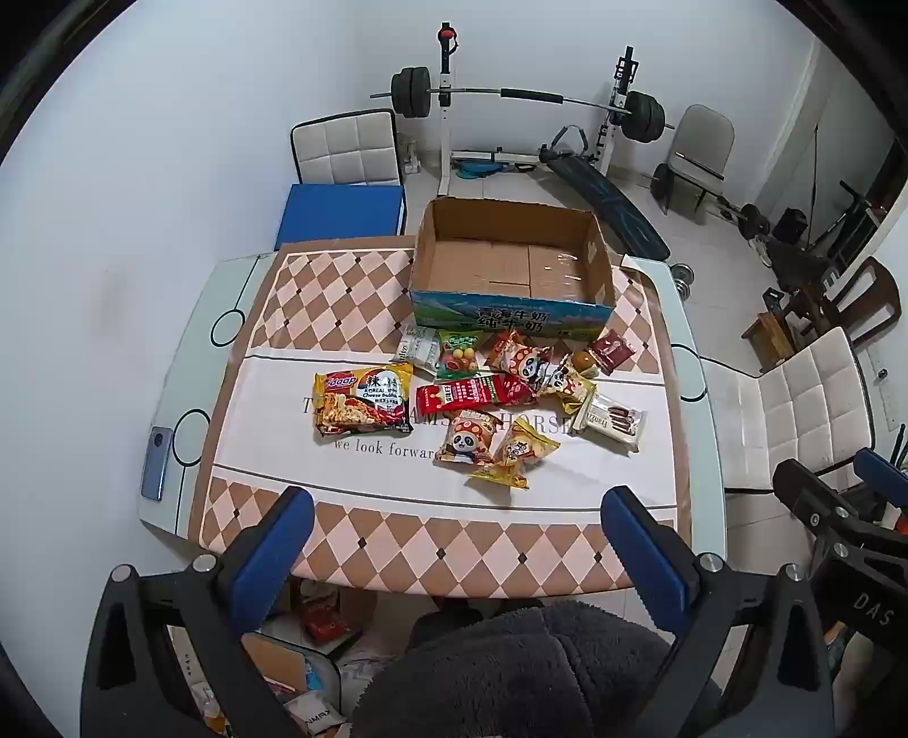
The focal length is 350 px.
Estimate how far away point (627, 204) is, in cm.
168.3
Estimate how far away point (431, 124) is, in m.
1.85
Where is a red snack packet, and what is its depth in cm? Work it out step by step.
Location: (503, 390)
Edge pixels: (416, 399), (529, 387)
Size in the image = √((529 − 416)² + (399 − 387)²) = 114 px
Real size ≈ 19.0 cm
Depth = focal length × real size ÷ size in the image = 350 × 19.0 ÷ 114 = 58.3 cm
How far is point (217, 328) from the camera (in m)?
0.68
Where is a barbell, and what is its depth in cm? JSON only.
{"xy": [411, 93], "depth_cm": 136.6}
